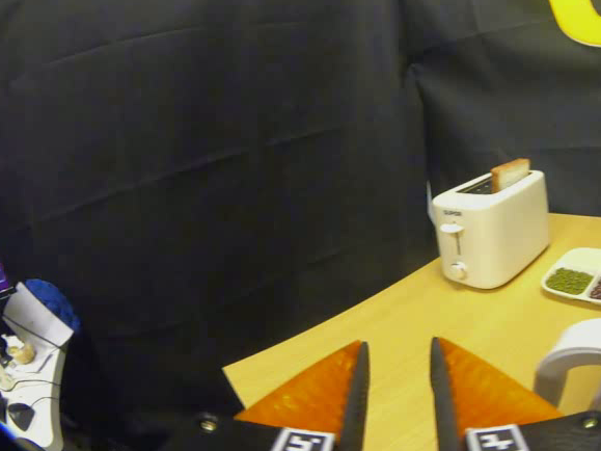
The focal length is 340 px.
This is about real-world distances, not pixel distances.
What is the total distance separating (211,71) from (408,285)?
67.6cm

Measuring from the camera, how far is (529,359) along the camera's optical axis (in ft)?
0.960

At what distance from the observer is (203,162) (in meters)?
0.737

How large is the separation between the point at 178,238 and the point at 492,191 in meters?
0.651

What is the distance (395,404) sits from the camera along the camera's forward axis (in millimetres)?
322

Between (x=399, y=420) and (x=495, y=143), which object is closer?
(x=399, y=420)

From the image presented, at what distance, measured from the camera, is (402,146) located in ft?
2.909

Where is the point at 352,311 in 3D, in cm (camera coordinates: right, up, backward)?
(8.2, -16.8, -55.9)

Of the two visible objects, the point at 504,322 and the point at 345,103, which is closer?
the point at 504,322

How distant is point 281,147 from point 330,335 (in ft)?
1.639

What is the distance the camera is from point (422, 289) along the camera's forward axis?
1.801 ft

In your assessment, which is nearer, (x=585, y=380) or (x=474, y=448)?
(x=474, y=448)

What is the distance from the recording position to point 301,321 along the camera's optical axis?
87.7 cm

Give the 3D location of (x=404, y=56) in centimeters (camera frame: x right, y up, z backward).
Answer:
(26.9, 56.2, -83.7)

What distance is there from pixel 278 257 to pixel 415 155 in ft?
1.635

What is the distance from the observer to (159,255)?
29.13 inches

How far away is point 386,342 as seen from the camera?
445 millimetres

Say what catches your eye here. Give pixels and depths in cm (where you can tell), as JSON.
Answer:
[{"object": "wooden table", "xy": [454, 322], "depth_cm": 42.7}, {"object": "curved handle", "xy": [573, 353]}, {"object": "white toaster", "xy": [490, 234], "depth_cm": 41.9}]
